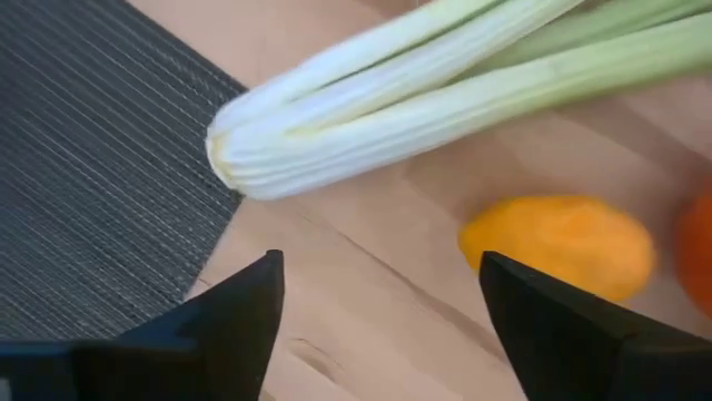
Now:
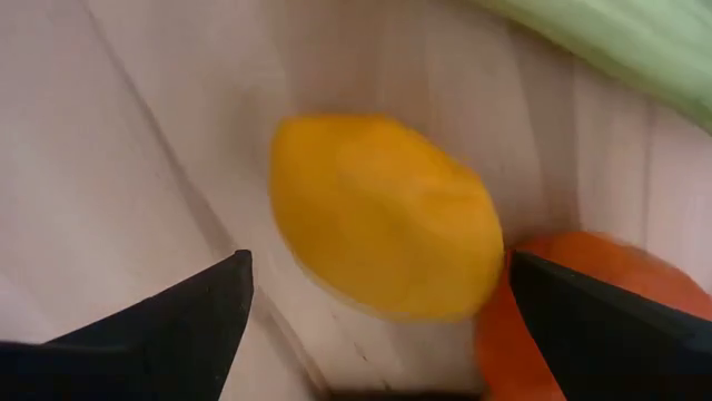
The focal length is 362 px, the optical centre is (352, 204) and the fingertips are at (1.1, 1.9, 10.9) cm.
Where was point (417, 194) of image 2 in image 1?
[548, 230]
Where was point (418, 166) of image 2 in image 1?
[541, 215]
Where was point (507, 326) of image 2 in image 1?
out of view
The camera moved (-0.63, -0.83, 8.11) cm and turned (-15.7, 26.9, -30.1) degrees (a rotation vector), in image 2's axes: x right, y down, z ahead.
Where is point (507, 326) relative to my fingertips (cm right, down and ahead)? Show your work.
Same point in image 1: out of view, so can't triangulate
Estimated depth ≈ 13.2 cm
Right of the camera = (x − centre x) × depth / focal length = (507 − 352) × 13.2 / 362 = 5.7 cm
Down from the camera = (y − centre y) × depth / focal length = (326 − 204) × 13.2 / 362 = 4.4 cm
From the fingertips = (right, down, depth) − fingertips = (5.7, 4.4, 13.2) − (1.1, 1.9, 10.9) = (4.6, 2.5, 2.3) cm
If I closed now, would that point be between the fingertips? no
